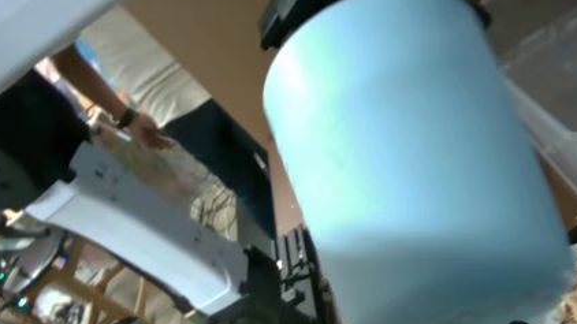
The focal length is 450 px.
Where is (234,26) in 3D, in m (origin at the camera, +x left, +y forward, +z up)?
(0.085, 0.731, 0.218)

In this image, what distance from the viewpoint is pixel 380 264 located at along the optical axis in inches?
4.27

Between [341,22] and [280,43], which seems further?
[280,43]

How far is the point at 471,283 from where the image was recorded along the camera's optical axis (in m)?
0.101

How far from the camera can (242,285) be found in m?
0.442

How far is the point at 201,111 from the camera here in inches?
46.99

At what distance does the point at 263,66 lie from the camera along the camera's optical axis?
77.2cm

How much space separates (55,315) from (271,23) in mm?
2128

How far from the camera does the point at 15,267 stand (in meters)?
1.402

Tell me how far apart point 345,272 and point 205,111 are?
3.664ft

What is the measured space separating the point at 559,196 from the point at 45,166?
492 millimetres

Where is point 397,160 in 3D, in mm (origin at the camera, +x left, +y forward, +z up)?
(-27, 107, 0)

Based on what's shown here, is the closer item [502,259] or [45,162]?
[502,259]

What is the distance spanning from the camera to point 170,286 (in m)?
0.427

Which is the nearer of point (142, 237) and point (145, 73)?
point (142, 237)

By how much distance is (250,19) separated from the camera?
727mm

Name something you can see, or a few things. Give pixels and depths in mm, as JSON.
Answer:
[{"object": "cup", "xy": [410, 152], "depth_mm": 107}]
